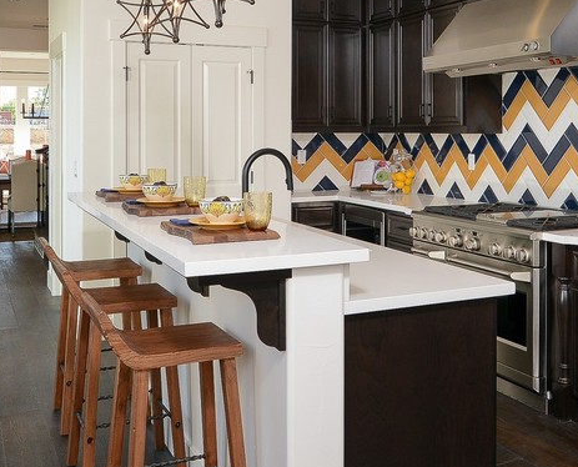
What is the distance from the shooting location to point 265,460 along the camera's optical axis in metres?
2.34

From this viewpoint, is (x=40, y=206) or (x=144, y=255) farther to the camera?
(x=40, y=206)

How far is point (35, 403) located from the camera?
12.5 ft

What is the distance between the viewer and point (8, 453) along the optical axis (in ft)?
10.7

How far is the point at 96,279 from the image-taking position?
3.28 m

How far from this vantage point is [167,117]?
5.03 m

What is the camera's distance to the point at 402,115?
17.6ft

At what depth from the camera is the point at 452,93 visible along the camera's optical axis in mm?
4838

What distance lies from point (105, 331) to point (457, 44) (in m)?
2.99

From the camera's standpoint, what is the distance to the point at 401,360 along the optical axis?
2312mm

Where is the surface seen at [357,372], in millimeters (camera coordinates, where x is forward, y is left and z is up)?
(2256, -194, -389)

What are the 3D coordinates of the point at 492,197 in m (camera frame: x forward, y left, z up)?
(4.95, -1.30, 0.24)

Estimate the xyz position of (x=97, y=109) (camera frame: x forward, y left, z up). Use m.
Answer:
(4.84, 1.23, 0.80)

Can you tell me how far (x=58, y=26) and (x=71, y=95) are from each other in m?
1.03

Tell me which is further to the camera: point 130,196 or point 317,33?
point 317,33

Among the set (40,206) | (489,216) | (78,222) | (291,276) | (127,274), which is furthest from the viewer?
(40,206)

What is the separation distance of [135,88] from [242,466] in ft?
10.4

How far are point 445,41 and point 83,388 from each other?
285cm

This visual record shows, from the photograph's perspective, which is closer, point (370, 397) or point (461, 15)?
point (370, 397)

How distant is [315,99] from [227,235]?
3.52 meters

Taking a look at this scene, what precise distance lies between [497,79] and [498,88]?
0.18ft

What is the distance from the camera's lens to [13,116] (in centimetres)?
1216

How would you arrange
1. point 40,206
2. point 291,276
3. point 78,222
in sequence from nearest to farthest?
point 291,276
point 78,222
point 40,206
